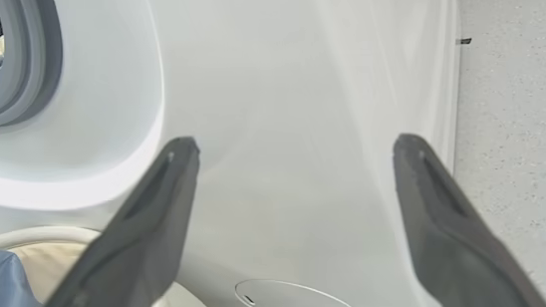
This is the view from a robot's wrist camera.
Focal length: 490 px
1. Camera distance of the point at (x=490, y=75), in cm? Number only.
64.1
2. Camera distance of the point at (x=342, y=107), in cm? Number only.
21.8
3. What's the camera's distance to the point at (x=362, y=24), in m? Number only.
0.215
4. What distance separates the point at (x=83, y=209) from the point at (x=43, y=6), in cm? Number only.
19.3
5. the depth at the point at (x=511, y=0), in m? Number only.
0.713
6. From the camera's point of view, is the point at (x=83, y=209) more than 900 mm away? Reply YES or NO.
NO
